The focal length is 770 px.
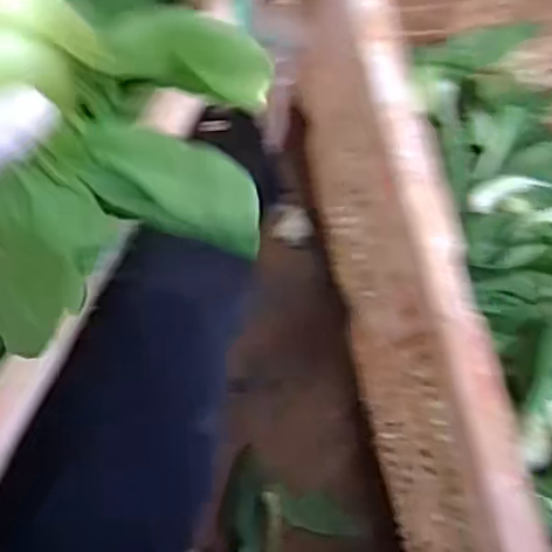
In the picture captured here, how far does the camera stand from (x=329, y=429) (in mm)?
795

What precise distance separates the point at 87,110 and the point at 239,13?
218 millimetres

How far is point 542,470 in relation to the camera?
75.6cm

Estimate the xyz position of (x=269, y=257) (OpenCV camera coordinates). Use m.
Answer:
(-0.010, -0.022, 0.813)

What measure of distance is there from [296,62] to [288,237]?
0.18 metres

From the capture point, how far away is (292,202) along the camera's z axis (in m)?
0.83

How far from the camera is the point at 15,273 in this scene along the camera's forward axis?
33.0 cm

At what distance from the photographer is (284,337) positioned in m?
0.80

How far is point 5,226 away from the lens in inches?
12.33

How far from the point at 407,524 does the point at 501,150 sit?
0.38 m

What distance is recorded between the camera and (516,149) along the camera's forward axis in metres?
0.83

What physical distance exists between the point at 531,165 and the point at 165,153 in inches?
23.07

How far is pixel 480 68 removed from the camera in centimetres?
87.2

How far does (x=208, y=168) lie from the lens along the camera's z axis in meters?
0.36

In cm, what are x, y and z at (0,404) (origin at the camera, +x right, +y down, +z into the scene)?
(-15.0, 6.9, 41.2)

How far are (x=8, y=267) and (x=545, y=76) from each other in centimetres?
74.4

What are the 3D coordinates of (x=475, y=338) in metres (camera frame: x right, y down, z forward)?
(0.106, 0.031, 0.459)
